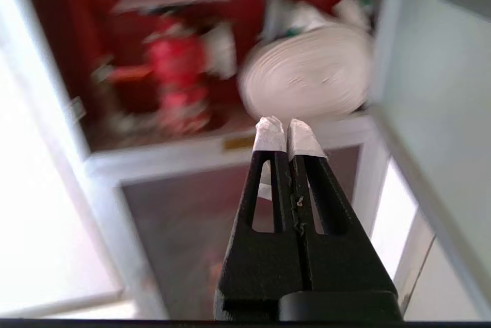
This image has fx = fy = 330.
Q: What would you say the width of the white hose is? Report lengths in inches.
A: 7
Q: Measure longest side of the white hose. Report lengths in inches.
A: 11
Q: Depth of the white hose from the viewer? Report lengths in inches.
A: 28
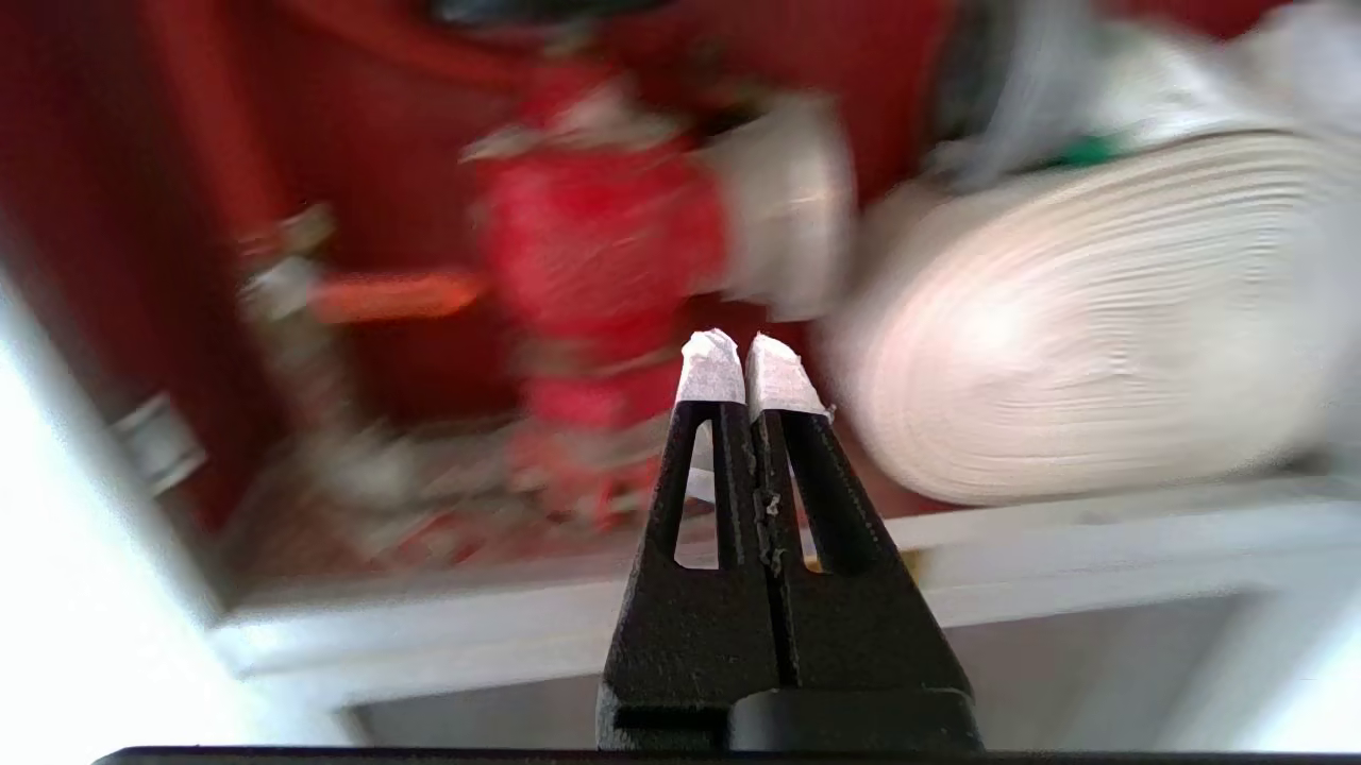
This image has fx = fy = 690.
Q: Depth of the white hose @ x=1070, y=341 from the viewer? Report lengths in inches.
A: 14
